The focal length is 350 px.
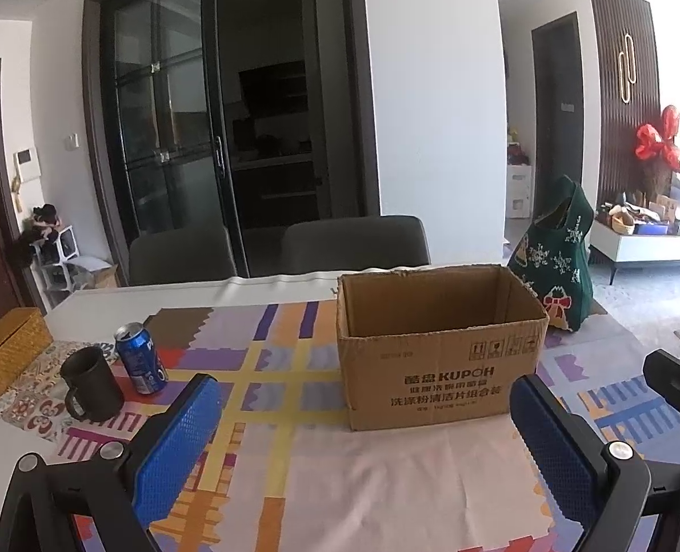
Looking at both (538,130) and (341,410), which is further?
(538,130)

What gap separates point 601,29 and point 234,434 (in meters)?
3.069

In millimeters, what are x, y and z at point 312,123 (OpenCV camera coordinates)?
(-149, -789, 1692)

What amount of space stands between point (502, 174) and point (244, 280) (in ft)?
4.092

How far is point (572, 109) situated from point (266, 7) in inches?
112.53

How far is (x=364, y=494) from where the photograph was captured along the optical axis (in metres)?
0.328

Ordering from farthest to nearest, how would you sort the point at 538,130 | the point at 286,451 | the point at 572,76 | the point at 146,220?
1. the point at 538,130
2. the point at 572,76
3. the point at 146,220
4. the point at 286,451

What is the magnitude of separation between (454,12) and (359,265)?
123.9 cm

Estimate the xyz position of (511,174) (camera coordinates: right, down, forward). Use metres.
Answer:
(1.790, -1.082, 3.283)

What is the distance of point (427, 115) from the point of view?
1377 millimetres

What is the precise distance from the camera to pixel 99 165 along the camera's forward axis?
157.7 centimetres

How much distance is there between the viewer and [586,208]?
0.484m

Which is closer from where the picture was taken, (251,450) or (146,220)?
(251,450)

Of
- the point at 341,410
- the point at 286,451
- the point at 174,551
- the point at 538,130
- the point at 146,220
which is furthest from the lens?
the point at 538,130

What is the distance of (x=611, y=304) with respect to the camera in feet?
5.794

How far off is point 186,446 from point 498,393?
0.387 metres

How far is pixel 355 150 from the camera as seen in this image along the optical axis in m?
1.562

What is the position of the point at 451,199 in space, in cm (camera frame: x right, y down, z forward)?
(51.0, -35.4, 153.2)

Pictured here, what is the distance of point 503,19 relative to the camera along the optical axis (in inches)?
111.16

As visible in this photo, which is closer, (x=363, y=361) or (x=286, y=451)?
(x=363, y=361)

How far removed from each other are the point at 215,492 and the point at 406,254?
70.0 cm

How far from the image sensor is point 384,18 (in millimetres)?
1199

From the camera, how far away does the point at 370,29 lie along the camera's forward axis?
1226mm
